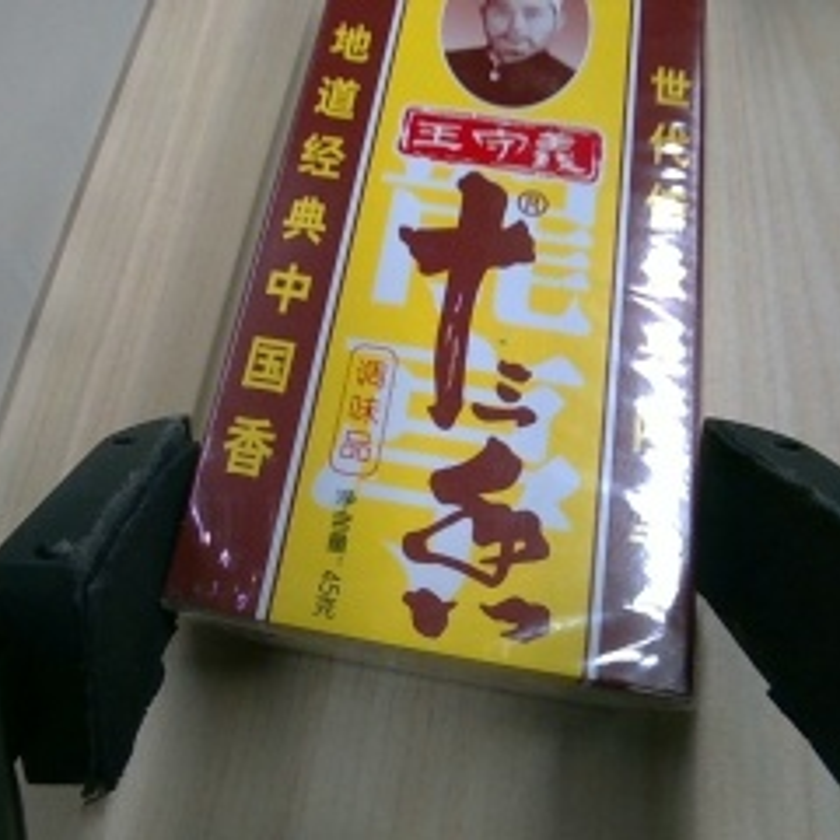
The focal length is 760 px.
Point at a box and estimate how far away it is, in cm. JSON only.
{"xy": [435, 512], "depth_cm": 8.8}
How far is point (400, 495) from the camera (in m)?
0.09
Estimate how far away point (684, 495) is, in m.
0.08
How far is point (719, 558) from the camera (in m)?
0.09
